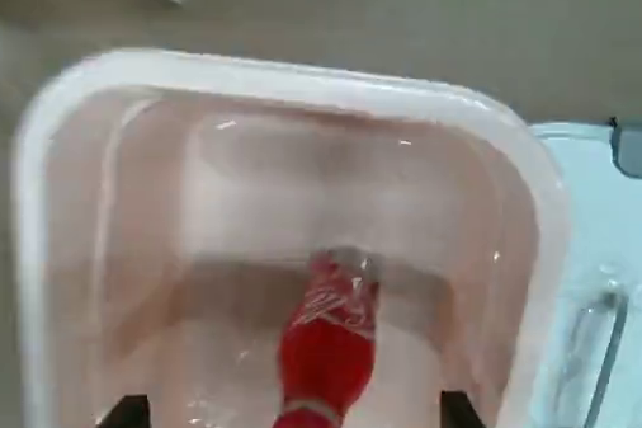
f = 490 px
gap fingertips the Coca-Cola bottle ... 8 cm
